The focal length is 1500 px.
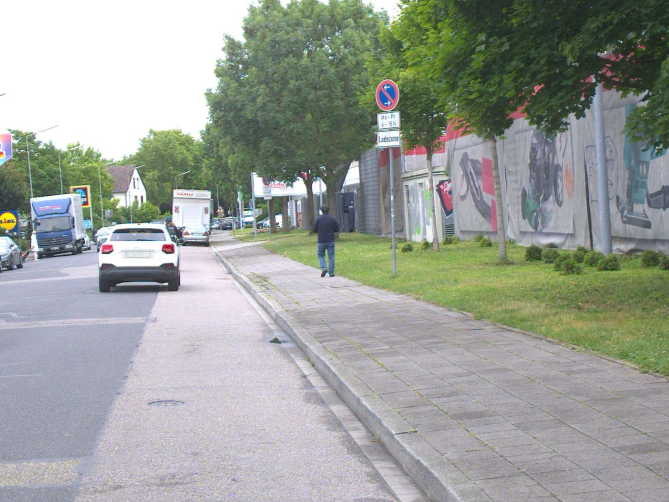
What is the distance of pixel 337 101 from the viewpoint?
192 feet

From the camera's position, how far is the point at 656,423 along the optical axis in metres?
9.23

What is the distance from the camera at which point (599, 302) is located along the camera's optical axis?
18.3 m

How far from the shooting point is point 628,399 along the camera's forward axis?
1029 cm

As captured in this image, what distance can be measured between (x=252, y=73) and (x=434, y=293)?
1577 inches

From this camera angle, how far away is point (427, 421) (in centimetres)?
1018

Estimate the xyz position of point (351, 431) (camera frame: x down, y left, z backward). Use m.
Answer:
(1.32, -0.12, -11.02)

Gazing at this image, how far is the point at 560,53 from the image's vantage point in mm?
17205

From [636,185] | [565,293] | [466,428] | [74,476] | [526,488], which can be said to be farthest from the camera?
[636,185]

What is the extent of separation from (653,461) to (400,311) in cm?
1262

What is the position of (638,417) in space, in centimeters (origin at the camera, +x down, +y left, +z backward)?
(105, -193, -956)

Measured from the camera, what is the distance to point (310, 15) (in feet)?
198

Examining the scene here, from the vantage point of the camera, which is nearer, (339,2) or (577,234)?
(577,234)

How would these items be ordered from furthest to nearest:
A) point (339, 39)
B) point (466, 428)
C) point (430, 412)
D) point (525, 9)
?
point (339, 39)
point (525, 9)
point (430, 412)
point (466, 428)

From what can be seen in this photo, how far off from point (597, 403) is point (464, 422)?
0.98m

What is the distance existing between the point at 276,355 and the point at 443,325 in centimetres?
213

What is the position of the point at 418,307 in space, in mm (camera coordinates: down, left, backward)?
(784, -1174, -20939)

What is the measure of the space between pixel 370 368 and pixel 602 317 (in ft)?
11.3

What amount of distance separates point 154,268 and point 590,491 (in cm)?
2563

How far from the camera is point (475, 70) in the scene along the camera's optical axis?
18483 mm

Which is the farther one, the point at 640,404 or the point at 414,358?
the point at 414,358

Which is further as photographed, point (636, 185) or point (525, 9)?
point (636, 185)

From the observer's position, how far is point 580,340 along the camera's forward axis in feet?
46.4
